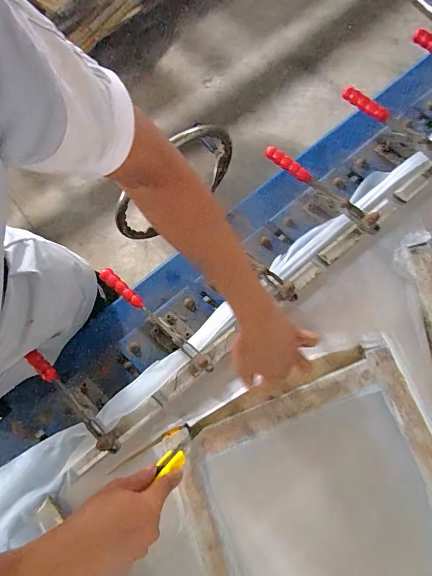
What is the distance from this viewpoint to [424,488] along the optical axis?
50.7 centimetres

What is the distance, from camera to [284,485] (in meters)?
0.521

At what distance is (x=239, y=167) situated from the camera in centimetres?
143.0

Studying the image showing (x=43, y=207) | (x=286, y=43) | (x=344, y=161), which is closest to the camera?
(x=344, y=161)

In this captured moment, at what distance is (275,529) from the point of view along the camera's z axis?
0.510 m

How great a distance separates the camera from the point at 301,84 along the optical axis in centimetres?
147.4

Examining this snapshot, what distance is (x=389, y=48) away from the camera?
1500 mm

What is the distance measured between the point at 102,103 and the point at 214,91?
1.408m

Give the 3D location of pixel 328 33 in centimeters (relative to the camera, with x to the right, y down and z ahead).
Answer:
(49.9, -113.1, 159.9)

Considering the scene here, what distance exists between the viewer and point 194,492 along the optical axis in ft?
1.673

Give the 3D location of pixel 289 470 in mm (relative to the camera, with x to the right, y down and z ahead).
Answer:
(107, 266, 523)

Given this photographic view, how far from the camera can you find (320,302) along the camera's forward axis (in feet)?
1.828

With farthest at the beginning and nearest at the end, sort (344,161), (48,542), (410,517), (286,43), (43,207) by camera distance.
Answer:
(286,43)
(43,207)
(344,161)
(410,517)
(48,542)

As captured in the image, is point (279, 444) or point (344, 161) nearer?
point (279, 444)

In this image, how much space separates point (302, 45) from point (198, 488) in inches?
71.49

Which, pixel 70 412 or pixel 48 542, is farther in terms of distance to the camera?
pixel 70 412

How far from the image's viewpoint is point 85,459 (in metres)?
0.515

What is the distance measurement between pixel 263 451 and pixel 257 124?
123.9 centimetres

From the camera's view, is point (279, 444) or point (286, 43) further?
point (286, 43)

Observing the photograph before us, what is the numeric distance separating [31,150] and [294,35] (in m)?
1.826

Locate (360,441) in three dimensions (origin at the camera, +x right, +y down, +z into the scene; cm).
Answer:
(21.0, 22.4, 52.4)

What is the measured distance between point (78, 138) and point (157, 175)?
3.91 inches

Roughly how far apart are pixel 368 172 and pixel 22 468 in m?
0.723
